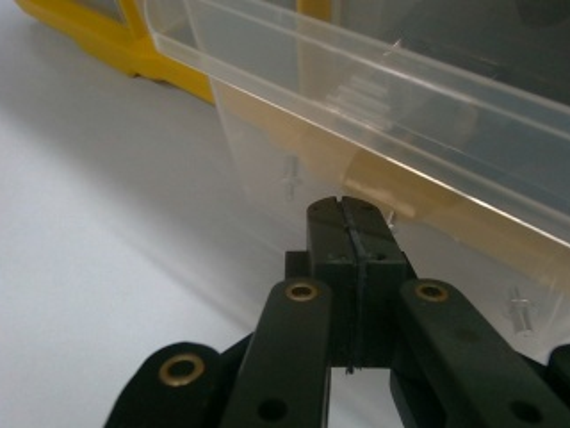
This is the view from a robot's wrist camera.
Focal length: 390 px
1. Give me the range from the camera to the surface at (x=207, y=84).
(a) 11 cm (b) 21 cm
b
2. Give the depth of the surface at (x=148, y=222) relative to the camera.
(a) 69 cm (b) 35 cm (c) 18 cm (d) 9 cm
c
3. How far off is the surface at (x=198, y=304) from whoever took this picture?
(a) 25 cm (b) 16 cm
b
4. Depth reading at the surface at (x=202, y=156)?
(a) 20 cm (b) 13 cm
a
